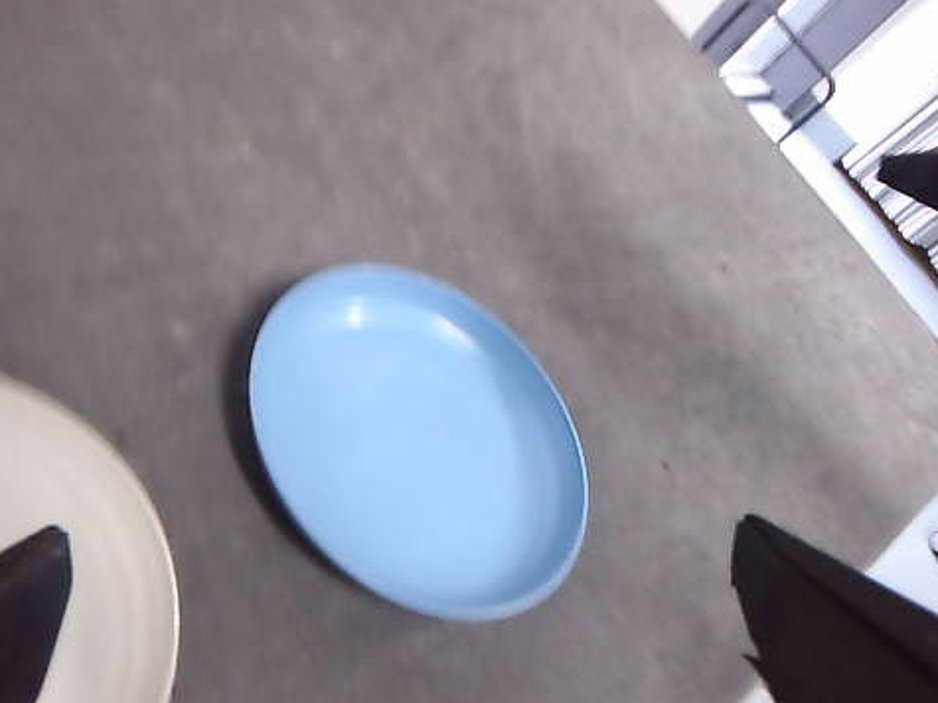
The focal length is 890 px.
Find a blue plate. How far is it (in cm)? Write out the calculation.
Location: (419, 443)
Opposite edges: (277, 302), (558, 583)
Span in pixels = √((558 − 277)² + (583 − 302)²) = 397 px
True span ≈ 19.5 cm
Depth = focal length × true span ÷ span in pixels = 890 × 19.5 ÷ 397 = 43.7 cm
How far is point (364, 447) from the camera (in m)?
0.451
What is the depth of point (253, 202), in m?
0.520
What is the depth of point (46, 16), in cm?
51.9
